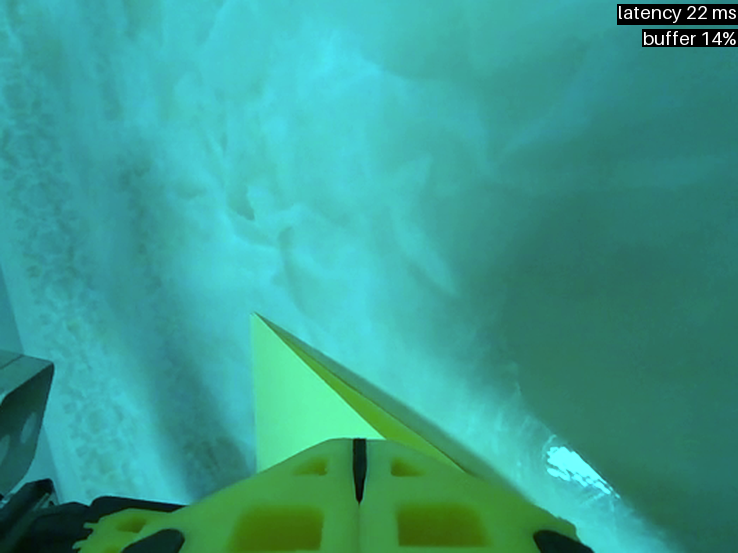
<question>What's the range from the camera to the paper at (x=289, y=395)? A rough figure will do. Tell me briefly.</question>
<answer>That's 16 centimeters.</answer>
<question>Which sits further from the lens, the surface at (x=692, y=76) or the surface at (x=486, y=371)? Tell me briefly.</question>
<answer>The surface at (x=486, y=371) sits farther back.</answer>
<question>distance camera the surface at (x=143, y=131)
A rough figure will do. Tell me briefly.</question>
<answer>Maybe 19 centimeters.</answer>
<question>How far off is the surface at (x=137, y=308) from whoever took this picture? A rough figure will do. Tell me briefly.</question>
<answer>I'd say 25 centimeters.</answer>
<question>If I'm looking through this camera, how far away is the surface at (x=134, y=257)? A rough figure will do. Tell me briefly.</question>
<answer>Roughly 23 centimeters from the viewpoint.</answer>
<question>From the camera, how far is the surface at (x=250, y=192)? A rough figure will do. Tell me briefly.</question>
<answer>The surface at (x=250, y=192) sits about 15 centimeters away.</answer>
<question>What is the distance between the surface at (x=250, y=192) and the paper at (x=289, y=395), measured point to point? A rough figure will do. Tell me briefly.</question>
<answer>Close to 6 centimeters.</answer>
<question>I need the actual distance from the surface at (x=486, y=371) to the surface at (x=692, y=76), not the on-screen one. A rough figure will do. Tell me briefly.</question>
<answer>Looks like 6 centimeters.</answer>
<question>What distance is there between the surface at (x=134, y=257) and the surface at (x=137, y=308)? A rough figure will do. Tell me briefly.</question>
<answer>It's about 3 centimeters.</answer>
